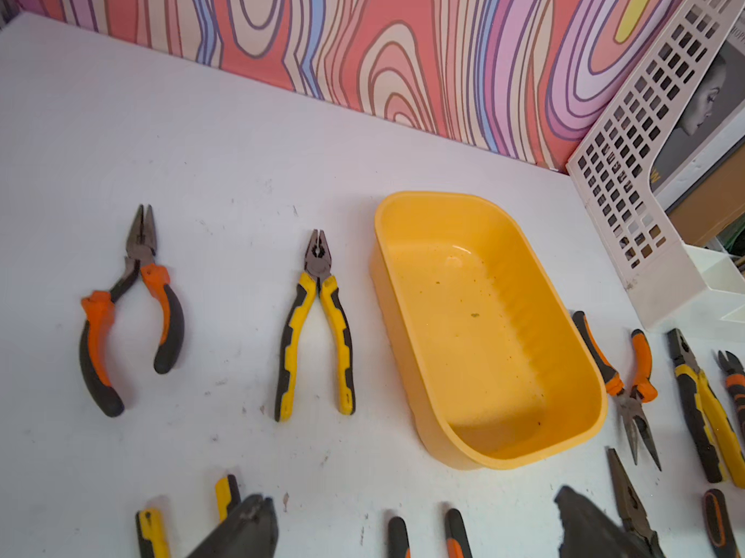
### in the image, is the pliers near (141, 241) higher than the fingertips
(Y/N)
Y

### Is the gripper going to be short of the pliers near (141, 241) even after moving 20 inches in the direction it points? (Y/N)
N

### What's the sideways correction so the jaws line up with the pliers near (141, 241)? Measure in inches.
9 to the left

